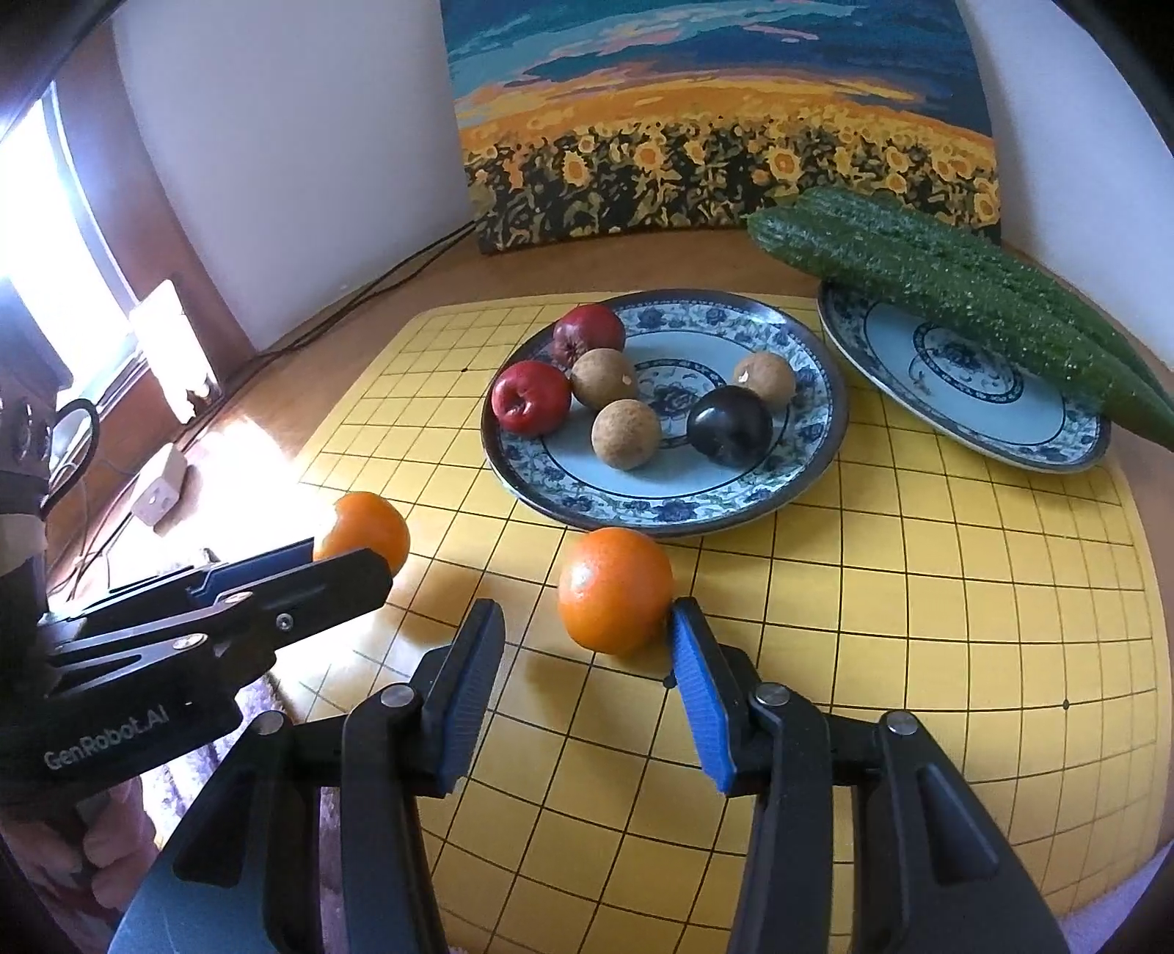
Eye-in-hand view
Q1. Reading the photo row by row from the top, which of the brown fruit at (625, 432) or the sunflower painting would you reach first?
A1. the sunflower painting

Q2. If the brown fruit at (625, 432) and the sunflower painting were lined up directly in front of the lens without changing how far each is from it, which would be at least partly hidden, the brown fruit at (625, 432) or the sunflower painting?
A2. the sunflower painting

